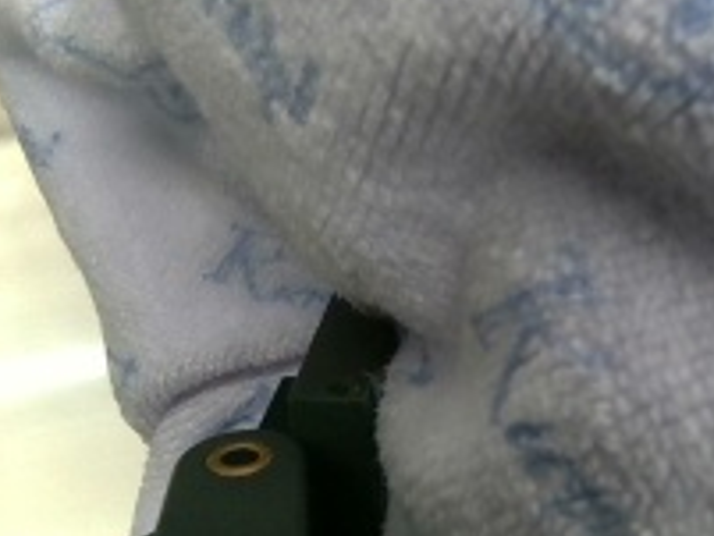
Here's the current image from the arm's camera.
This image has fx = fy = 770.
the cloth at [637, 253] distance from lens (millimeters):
54
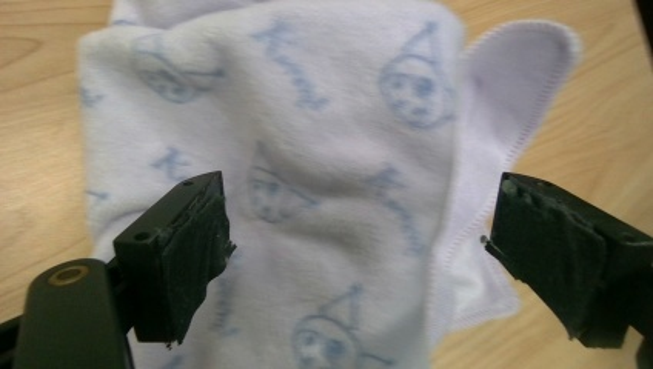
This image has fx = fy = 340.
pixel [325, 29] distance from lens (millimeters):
92
